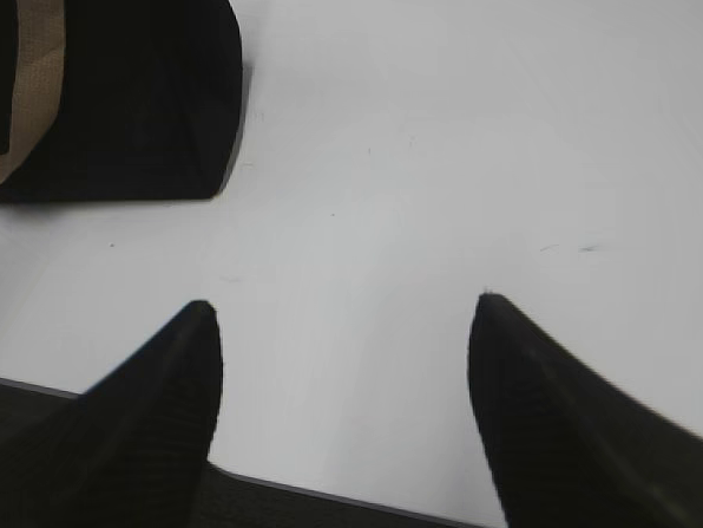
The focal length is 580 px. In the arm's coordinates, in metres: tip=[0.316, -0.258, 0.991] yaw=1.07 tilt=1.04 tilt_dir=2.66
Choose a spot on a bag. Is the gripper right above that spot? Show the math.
Bag: pixel (117, 80)
Spot straight below the gripper: (355, 523)
Offset right in the picture ≈ -0.136 m
Offset up in the picture ≈ 0.223 m
Picture right, in the arm's axes = (cos(yaw), sin(yaw)) = (cos(1.07), sin(1.07)) = (0.480, 0.877)
Picture up, in the arm's axes = (-sin(yaw), cos(yaw)) = (-0.877, 0.480)
Move = offset right × picture right + offset up × picture up = -0.136 × (0.480, 0.877) + 0.223 × (-0.877, 0.480) = (-0.261, -0.012) m
Target = tip + move = (0.316, -0.258) + (-0.261, -0.012) = (0.055, -0.270) m
Length of the move = √((-0.261)² + (-0.012)²) = 0.261 m
Lined up (within 0.02 m)? 0.261 ≥ 0.02, so no
